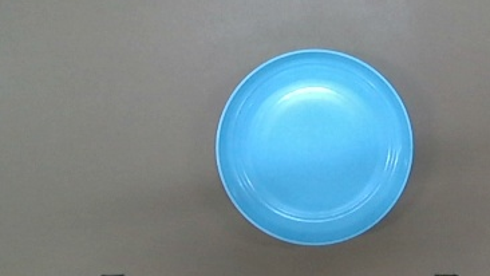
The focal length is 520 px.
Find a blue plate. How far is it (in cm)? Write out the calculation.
Location: (315, 130)
Endpoints: (245, 78), (383, 216)
Size in pixels = sqrt((383 - 245)**2 + (216 - 78)**2) = 195 px
Physical size ~ 19.8 cm
Distance = focal length * physical size / size in pixels = 520 * 19.8 / 195 = 52.8 cm
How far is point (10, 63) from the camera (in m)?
0.535
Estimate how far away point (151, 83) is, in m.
0.539
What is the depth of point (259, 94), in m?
0.534
